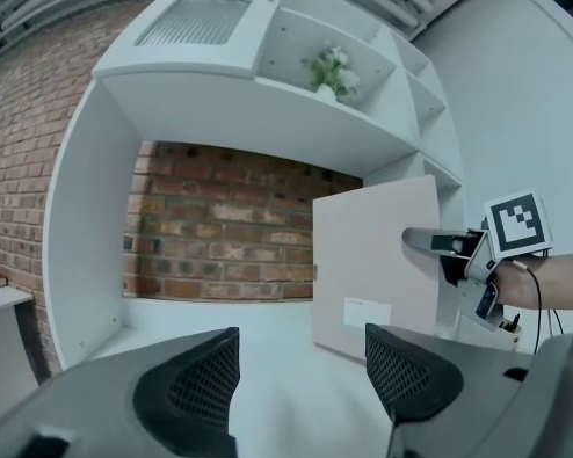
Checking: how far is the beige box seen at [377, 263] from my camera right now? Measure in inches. 10.4in
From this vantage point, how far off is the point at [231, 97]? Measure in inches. 11.1in
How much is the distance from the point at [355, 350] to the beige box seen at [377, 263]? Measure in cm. 17.2cm
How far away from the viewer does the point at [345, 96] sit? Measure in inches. 19.1in
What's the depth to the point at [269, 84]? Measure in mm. 252mm
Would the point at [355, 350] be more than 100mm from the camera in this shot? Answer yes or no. yes
